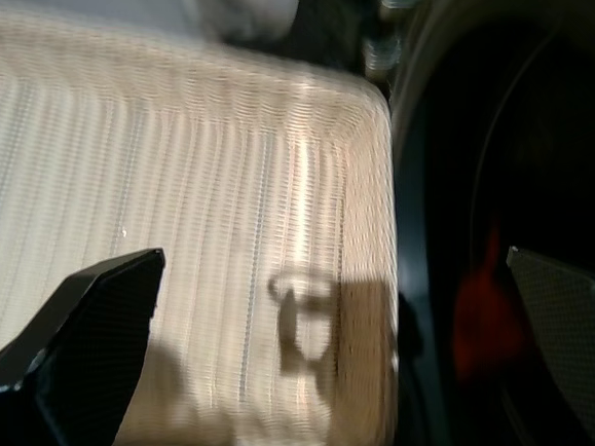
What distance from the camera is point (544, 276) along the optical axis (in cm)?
9.0

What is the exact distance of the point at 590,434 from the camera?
0.254ft

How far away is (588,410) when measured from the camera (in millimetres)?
78

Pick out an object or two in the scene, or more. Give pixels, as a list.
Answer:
- coral-red garment (480, 318)

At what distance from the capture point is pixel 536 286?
93mm
